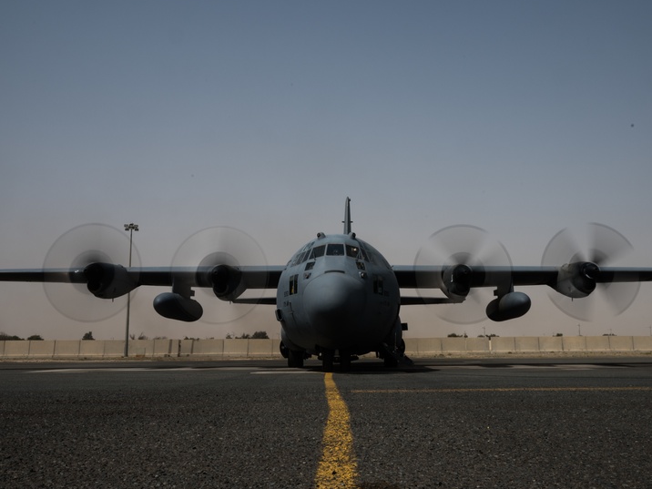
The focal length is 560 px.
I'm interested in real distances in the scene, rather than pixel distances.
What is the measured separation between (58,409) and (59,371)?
41.0ft

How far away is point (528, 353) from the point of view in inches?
1739

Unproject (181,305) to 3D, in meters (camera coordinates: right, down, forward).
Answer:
(-5.33, 2.29, 20.74)

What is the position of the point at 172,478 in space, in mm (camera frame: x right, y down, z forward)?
(-744, 1139, 2697)

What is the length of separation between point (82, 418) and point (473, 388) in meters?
5.01

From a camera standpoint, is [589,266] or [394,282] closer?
[394,282]

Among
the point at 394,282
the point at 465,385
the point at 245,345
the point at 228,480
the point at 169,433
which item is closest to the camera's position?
the point at 228,480

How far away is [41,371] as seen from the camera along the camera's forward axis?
16.9 meters

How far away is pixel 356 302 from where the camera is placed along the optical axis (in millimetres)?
13669

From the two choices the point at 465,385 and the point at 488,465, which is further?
the point at 465,385

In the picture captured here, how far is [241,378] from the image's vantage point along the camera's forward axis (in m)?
11.5

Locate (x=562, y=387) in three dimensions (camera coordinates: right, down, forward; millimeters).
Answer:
(3287, 1996, 7641)

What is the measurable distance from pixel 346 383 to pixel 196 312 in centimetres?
1289

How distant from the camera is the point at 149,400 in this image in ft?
21.4

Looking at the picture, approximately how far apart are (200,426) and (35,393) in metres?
4.18

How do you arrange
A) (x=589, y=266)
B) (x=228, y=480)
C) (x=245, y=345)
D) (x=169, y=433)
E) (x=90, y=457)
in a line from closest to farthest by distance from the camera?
(x=228, y=480)
(x=90, y=457)
(x=169, y=433)
(x=589, y=266)
(x=245, y=345)

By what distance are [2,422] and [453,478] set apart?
3847 millimetres

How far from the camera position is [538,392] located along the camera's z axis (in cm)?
695

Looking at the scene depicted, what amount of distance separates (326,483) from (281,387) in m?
5.87

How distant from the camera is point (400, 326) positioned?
18454 millimetres

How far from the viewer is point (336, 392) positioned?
7.51m

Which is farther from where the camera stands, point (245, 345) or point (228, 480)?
point (245, 345)

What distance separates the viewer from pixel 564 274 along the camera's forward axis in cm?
2181
